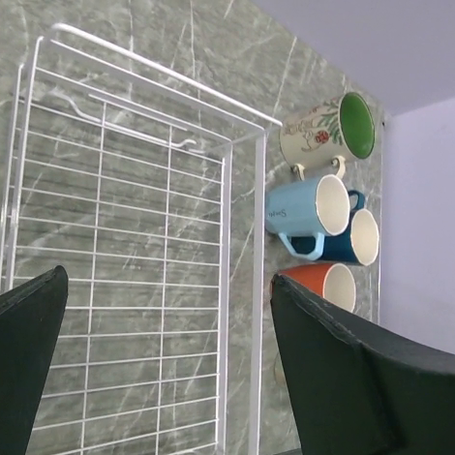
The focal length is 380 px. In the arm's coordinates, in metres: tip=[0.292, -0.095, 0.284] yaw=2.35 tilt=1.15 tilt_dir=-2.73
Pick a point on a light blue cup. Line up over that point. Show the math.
Light blue cup: at (311, 207)
Going straight down, the gripper lands at: (3, 281)
Error right in the image ≈ 0.340 m
Error up in the image ≈ 0.100 m
Image right, in the arm's axes = (cos(yaw), sin(yaw)) = (cos(2.35), sin(2.35)) = (-0.703, 0.711)
Image up, in the arm's axes = (-sin(yaw), cos(yaw)) = (-0.711, -0.703)
Move = error right × image right + error up × image up = 0.340 × (-0.703, 0.711) + 0.100 × (-0.711, -0.703) = (-0.310, 0.171) m
Target = tip + move = (0.292, -0.095) + (-0.310, 0.171) = (-0.018, 0.076) m
Length of the move = √((-0.310)² + 0.171²) = 0.354 m
Already lined up (within 0.02 m)? 0.354 ≥ 0.02, so no
